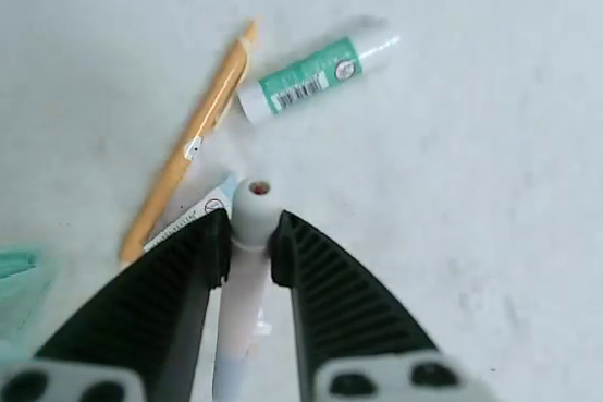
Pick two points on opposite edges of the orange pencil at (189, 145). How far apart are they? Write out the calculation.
True size: about 14.5 cm
Opposite edges: (125, 260), (256, 27)
Apparent size = sqrt((256 - 125)^2 + (260 - 27)^2) = 267 px
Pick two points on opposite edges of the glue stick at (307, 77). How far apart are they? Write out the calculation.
True size: about 8.9 cm
Opposite edges: (244, 111), (393, 33)
Apparent size = sqrt((393 - 244)^2 + (111 - 33)^2) = 168 px
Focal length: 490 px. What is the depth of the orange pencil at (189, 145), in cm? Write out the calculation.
Distance = focal length * true size / apparent size = 490 * 14.5 / 267 = 26.6 cm
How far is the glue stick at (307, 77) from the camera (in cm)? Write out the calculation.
Distance = focal length * true size / apparent size = 490 * 8.9 / 168 = 26.0 cm
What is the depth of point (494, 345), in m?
0.262
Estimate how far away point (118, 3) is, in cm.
27.4
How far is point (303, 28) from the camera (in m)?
0.266
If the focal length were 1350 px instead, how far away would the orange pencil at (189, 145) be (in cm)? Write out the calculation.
Distance = focal length * true size / apparent size = 1350 * 14.5 / 267 = 73.3 cm
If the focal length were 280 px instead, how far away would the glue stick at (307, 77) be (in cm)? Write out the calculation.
Distance = focal length * true size / apparent size = 280 * 8.9 / 168 = 14.8 cm
